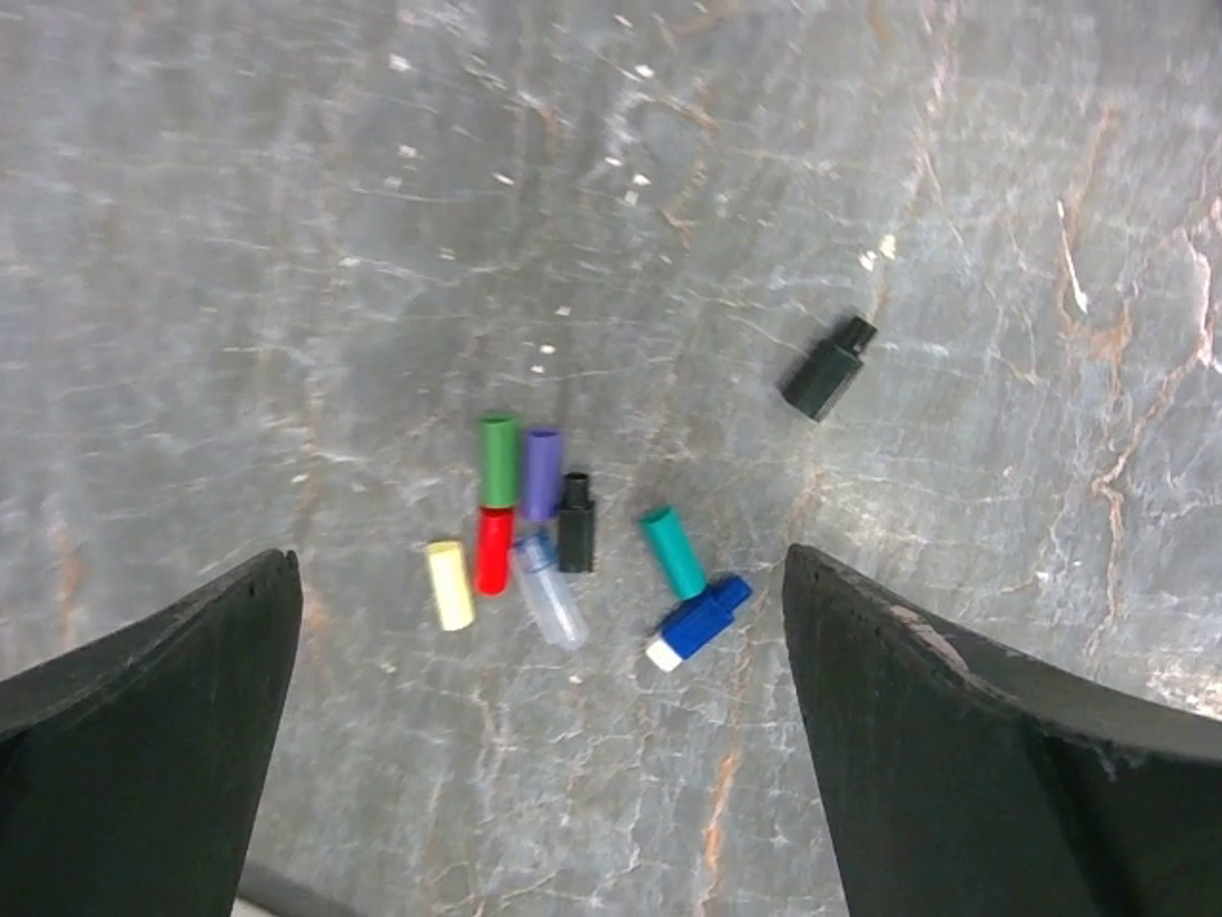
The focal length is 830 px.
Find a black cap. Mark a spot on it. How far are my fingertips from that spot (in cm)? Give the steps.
Where the fingertips would meet: pixel (538, 564), depth: about 14.9 cm
Black cap: pixel (579, 501), depth: about 28.0 cm
Forward = object depth - fingertip depth = 28.0 - 14.9 = 13.1 cm
Right of the fingertips: about 1.2 cm
Down from the fingertips: about -0.5 cm
Total distance = sqrt(forward^2 + right^2 + down^2) = sqrt(13.1^2 + 1.2^2 + (-0.5)^2) = 13.2 cm
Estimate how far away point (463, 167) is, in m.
0.263
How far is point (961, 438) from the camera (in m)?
0.264
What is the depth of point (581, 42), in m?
0.249
